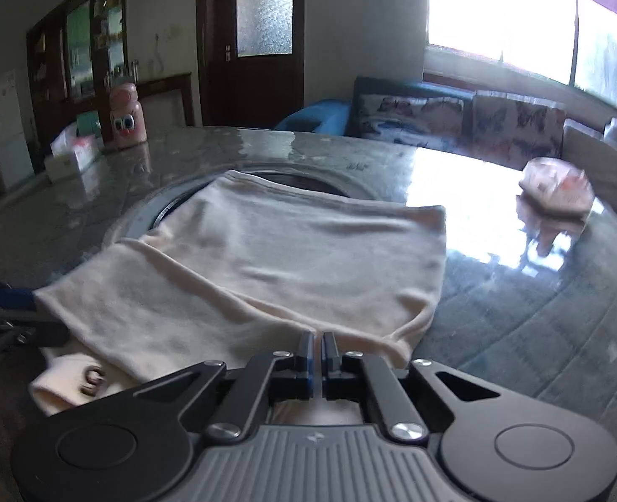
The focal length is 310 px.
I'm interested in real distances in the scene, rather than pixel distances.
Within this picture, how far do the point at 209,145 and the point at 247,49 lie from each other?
2180 mm

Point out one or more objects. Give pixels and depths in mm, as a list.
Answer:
- cream garment [274, 267]: 255 mm

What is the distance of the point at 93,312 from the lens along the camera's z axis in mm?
184

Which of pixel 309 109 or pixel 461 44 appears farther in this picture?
pixel 461 44

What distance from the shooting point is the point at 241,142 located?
0.563 metres

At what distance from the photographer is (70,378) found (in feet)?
0.434

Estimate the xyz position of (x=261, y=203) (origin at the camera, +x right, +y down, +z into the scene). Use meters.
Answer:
(-0.053, -0.054, 0.349)

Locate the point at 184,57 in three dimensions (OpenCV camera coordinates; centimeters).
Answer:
(-99.4, -155.6, 200.2)

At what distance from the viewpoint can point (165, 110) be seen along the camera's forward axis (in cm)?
212.1

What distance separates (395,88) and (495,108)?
61.1cm

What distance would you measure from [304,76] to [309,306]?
6.718ft

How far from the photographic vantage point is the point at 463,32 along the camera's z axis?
6.106 feet

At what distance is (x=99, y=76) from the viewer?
2359 mm

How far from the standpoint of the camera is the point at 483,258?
268mm

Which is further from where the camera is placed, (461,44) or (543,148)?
(461,44)

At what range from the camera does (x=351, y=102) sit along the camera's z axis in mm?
1739

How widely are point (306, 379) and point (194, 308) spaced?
133 millimetres

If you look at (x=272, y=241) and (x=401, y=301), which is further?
(x=272, y=241)
